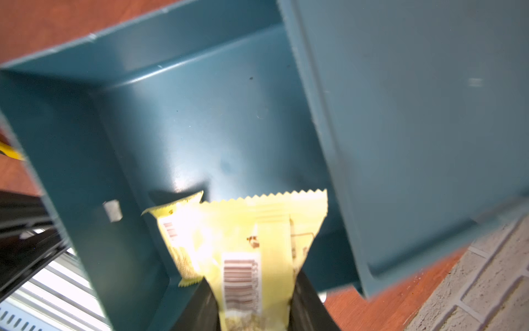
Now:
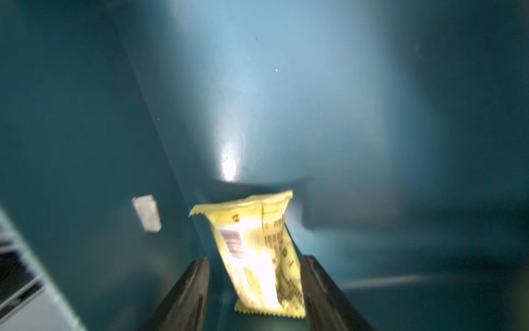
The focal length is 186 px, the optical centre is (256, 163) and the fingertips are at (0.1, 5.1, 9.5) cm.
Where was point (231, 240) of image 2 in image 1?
[169, 228]
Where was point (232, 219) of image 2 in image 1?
[168, 213]
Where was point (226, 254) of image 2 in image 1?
[168, 239]
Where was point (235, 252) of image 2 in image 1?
[173, 236]
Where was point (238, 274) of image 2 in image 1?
[177, 253]
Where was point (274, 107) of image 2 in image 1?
[191, 146]
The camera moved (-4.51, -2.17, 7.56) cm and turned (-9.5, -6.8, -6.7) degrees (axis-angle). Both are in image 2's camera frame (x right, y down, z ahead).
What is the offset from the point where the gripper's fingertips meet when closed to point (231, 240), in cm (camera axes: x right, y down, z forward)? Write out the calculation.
Match in image 1: (169, 228)
Lens distortion: small
Without the rotation = (169, 228) rotated by (9.5, 6.8, 6.7) degrees = (193, 185)
Shift in y = 185 - 240 = -55 px
Pixels from centre = 185 - 163 = 22 px
Depth = (focal length · move down - pixels from centre · move ahead) / shift = (186 · (-2.17) - 22 · 7.56) / (-55) = (-403.62 - 166.32) / (-55) = -569.94 / (-55) = 10.4 cm
Right of the camera ≈ -1.4 cm
Down from the camera ≈ 4.0 cm
Offset = (right, down, depth) - fingertips = (-1.4, 4.0, 10.4) - (0.1, 5.1, 9.5) = (-1.5, -1.1, 0.9) cm
If I closed now, would that point be between the fingertips? maybe
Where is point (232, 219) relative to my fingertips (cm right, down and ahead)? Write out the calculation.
Match in image 1: (168, 213)
Lens distortion: small
Without the rotation = (168, 213) rotated by (9.5, 6.8, 6.7) degrees = (192, 171)
Shift in y = 171 - 219 = -48 px
Pixels from centre = 171 - 163 = 8 px
Depth = (focal length · move down - pixels from centre · move ahead) / shift = (186 · (-2.17) - 8 · 7.56) / (-48) = (-403.62 - 60.48) / (-48) = -464.1 / (-48) = 9.7 cm
Right of the camera ≈ -1.3 cm
Down from the camera ≈ 2.7 cm
Offset = (right, down, depth) - fingertips = (-1.3, 2.7, 9.7) - (0.1, 5.1, 9.5) = (-1.4, -2.4, 0.2) cm
If I closed now, would that point be between the fingertips? no
